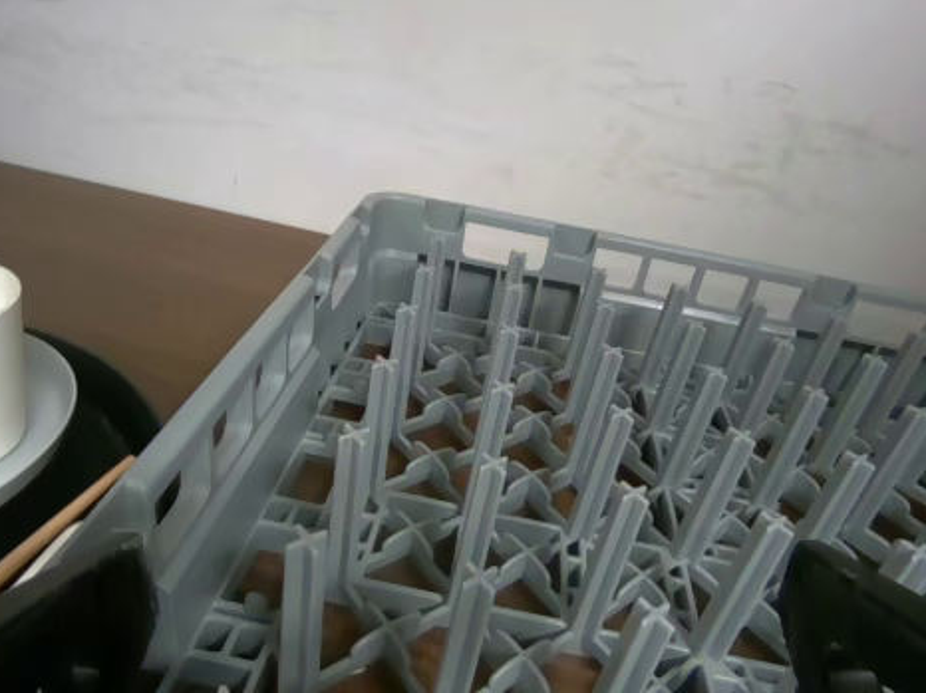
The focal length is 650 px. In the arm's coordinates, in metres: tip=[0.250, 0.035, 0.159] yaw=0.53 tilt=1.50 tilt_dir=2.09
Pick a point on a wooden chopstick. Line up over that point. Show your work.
Wooden chopstick: at (60, 517)
Where the gripper would land: below the image
Gap right in the image: about -0.157 m
Gap up in the image: about 0.143 m
Image right, in the arm's axes = (cos(yaw), sin(yaw)) = (cos(0.53), sin(0.53)) = (0.863, 0.506)
Image up, in the arm's axes = (-sin(yaw), cos(yaw)) = (-0.506, 0.863)
Move = gap right * image right + gap up * image up = -0.157 * (0.863, 0.506) + 0.143 * (-0.506, 0.863) = (-0.208, 0.044) m
New position = tip + move = (0.250, 0.035) + (-0.208, 0.044) = (0.042, 0.079) m
Length of the move = sqrt((-0.208)^2 + 0.044^2) = 0.213 m
Already lined up (within 0.02 m)? 0.213 >= 0.02, so no
